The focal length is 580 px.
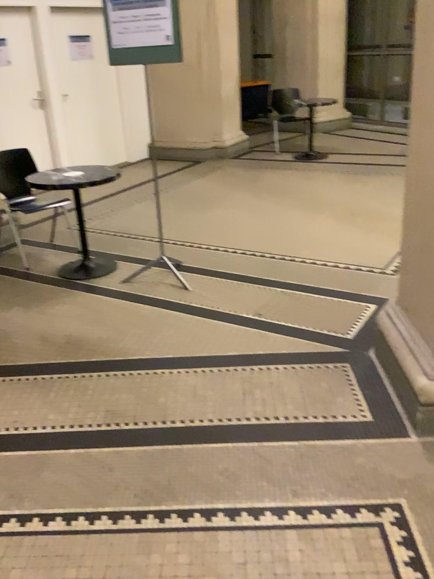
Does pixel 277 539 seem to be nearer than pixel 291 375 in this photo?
Yes

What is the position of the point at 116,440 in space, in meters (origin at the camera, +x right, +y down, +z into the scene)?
(-0.42, 0.63, 2.44)

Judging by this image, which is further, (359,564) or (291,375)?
(291,375)

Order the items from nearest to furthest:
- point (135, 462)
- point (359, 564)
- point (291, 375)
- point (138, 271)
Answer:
point (359, 564)
point (135, 462)
point (291, 375)
point (138, 271)

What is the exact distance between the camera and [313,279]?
3900mm

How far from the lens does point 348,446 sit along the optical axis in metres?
2.35

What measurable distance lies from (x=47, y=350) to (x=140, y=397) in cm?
74

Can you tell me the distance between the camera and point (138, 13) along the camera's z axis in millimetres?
3438

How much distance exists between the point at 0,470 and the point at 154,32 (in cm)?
255

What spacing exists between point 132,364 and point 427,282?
149 cm

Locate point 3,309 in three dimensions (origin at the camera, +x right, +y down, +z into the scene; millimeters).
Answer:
(-1369, 128, 3712)

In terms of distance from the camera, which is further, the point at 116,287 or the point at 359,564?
the point at 116,287

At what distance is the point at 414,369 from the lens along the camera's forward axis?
8.03 ft

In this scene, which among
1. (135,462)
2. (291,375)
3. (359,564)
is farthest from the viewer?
(291,375)

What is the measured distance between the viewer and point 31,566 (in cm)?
188

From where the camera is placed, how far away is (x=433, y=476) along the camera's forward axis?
2.16 m

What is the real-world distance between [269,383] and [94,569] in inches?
47.7

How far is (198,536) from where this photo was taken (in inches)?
76.8

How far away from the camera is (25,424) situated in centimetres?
258

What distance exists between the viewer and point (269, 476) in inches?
86.6

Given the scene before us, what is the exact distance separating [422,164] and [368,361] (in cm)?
99

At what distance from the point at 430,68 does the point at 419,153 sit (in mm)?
341

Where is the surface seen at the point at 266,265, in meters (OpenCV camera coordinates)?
(0.36, -0.17, 4.19)
